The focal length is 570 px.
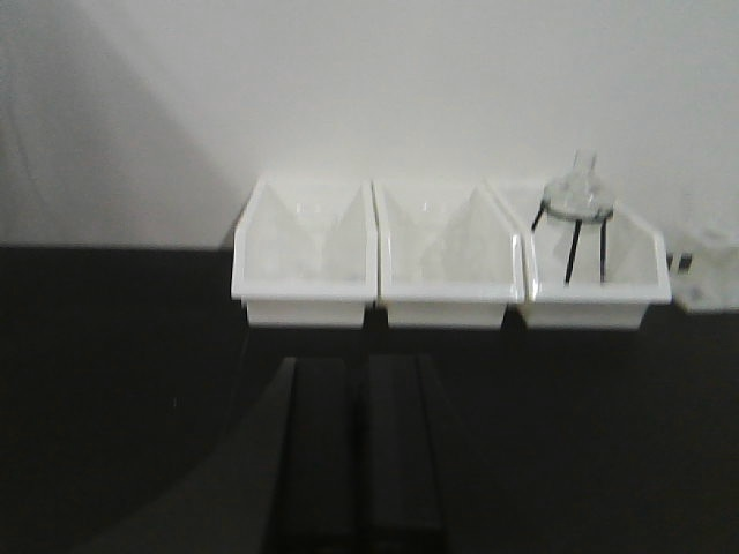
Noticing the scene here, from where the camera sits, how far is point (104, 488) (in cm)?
43.3

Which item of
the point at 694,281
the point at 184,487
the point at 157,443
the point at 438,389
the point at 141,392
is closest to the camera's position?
the point at 184,487

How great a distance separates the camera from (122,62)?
2.265ft

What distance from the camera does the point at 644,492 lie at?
44.4cm

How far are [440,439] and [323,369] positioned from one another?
0.028 m

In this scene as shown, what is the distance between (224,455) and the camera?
82mm

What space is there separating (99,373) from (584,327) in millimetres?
516

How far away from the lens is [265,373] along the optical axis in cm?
56.1

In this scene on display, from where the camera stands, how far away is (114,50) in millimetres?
683

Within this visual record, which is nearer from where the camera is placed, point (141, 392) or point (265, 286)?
point (141, 392)

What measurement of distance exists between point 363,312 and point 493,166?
0.292 m

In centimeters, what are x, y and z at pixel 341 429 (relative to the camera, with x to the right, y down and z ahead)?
(-0.2, 2.8, 9.1)

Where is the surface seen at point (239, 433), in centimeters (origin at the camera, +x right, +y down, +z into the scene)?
(-1.7, 2.8, 8.9)

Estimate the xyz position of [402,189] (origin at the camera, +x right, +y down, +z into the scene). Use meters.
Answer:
(0.067, -0.087, 0.765)

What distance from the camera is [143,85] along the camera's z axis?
27.72 inches

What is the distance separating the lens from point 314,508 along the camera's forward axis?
0.076 metres

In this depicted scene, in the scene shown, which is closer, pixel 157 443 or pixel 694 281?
pixel 157 443

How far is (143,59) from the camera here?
2.259ft

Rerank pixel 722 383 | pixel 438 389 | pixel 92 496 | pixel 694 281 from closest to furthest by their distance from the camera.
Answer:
1. pixel 438 389
2. pixel 92 496
3. pixel 722 383
4. pixel 694 281

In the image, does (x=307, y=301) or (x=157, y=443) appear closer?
(x=157, y=443)

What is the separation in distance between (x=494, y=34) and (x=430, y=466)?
69.0 cm

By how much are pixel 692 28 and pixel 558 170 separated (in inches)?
8.79

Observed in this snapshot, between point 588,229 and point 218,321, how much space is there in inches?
16.75
